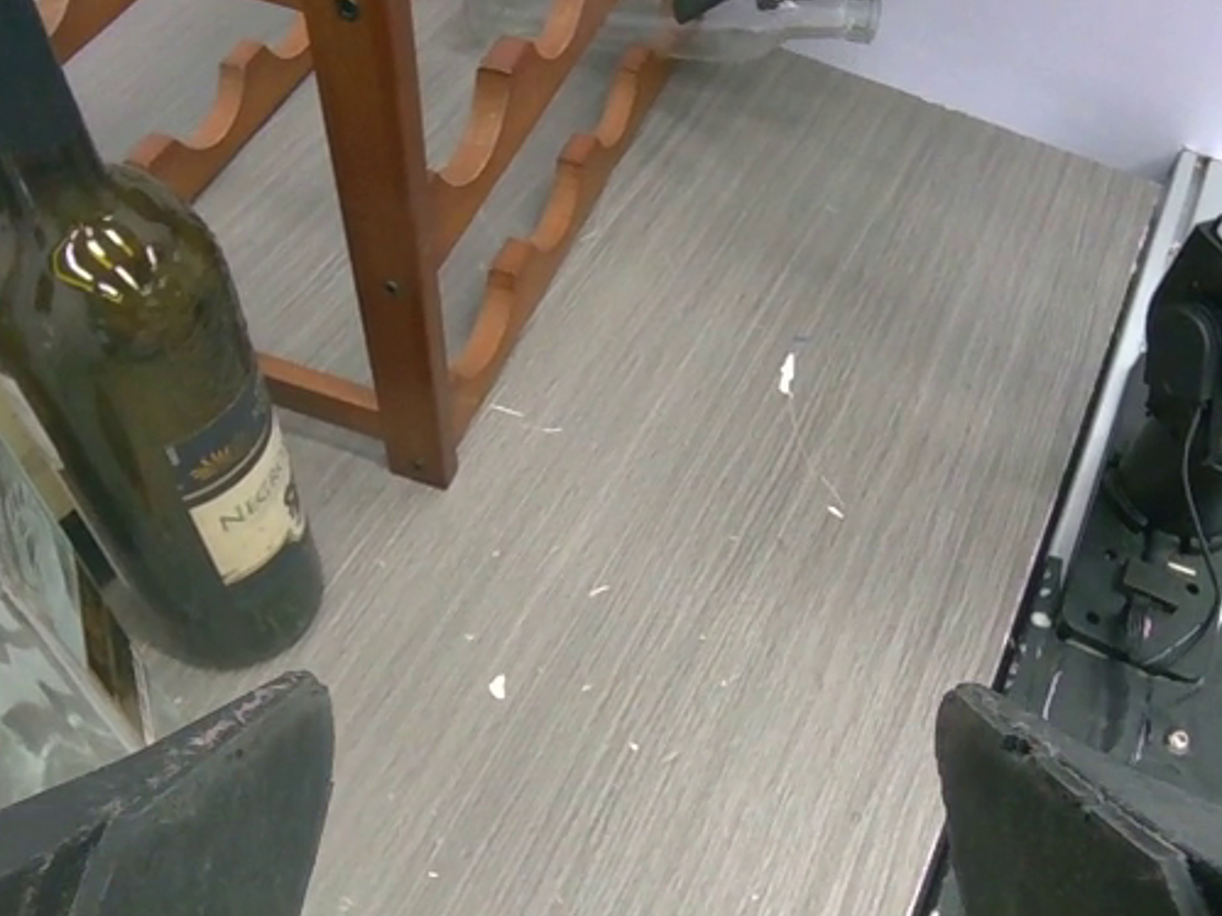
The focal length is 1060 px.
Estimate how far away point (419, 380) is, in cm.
44.5
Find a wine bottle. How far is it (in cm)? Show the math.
Pixel: (104, 314)
Edge pixels: (5, 366), (214, 239)
Apparent size = √((214 − 5)² + (366 − 239)²) = 245 px
Real size ≈ 6.8 cm
Depth = focal length × real size ÷ apparent size = 1060 × 6.8 ÷ 245 = 29.4 cm
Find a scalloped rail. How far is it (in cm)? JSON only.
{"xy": [530, 258], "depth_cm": 54.0}
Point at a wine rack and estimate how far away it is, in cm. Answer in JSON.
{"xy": [407, 204], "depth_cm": 37.0}
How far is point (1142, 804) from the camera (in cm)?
9.4
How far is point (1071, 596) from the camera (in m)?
0.491
